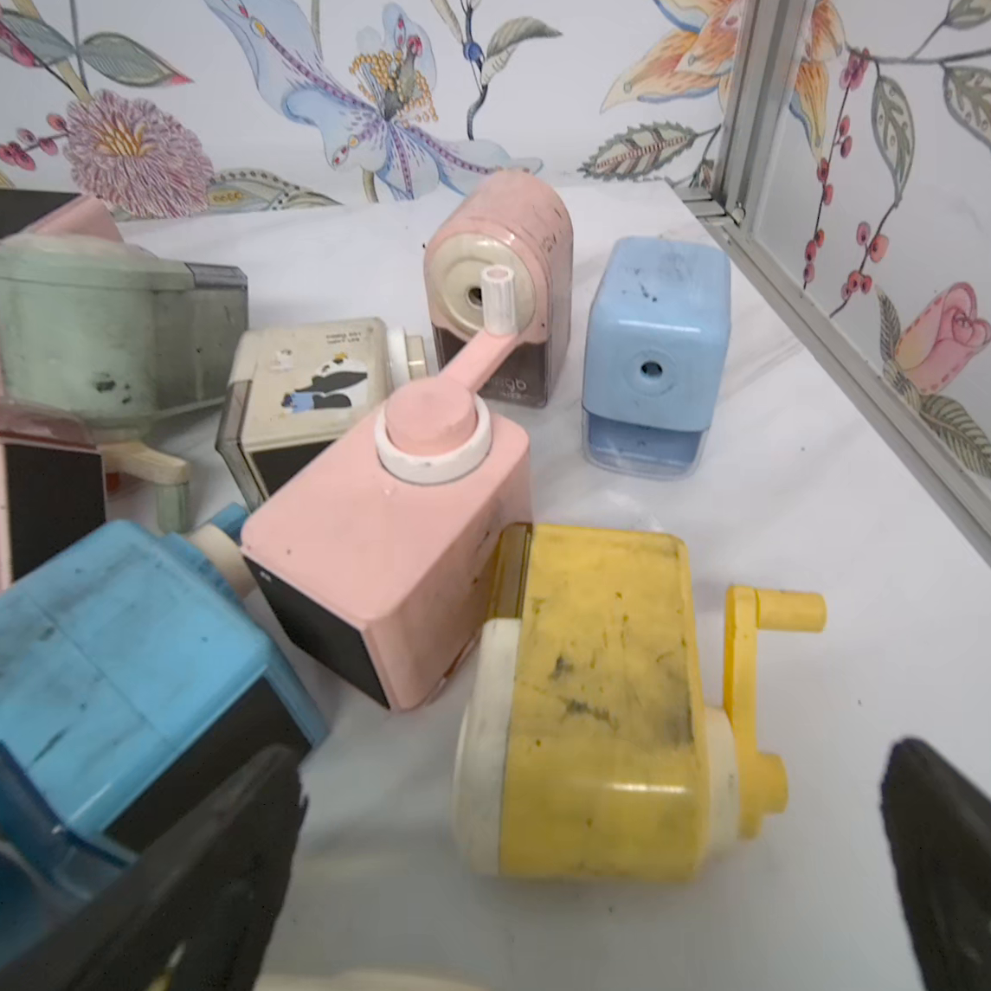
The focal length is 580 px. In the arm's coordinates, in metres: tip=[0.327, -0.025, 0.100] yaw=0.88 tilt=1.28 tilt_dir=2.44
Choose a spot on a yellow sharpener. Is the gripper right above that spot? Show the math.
Yellow sharpener: at (599, 700)
Spot straight below the gripper: (578, 892)
Error right in the image ~ 0.004 m
Error up in the image ~ 0.033 m
Image right, in the arm's axes = (cos(yaw), sin(yaw)) = (cos(0.88), sin(0.88)) = (0.637, 0.771)
Image up, in the arm's axes = (-sin(yaw), cos(yaw)) = (-0.771, 0.637)
Move = error right * image right + error up * image up = 0.004 * (0.637, 0.771) + 0.033 * (-0.771, 0.637) = (-0.023, 0.024) m
New position = tip + move = (0.327, -0.025) + (-0.023, 0.024) = (0.304, -0.001) m
Distance to move = sqrt((-0.023)**2 + 0.024**2) = 0.033 m
Lined up (within 0.02 m)? 0.033 >= 0.02, so no
